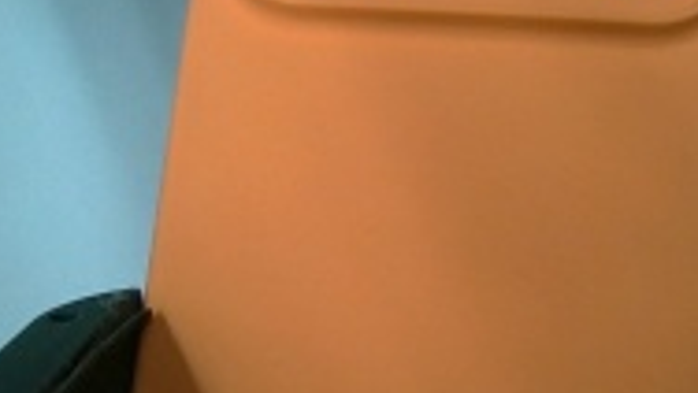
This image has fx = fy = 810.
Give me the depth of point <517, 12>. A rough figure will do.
Looks like 4 inches.
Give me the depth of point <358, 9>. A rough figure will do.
Looks like 4 inches.
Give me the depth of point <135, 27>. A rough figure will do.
Looks like 7 inches.
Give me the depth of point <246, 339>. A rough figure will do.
Looks like 3 inches.
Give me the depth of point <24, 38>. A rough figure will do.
Looks like 7 inches.
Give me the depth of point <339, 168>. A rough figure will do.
Looks like 3 inches.
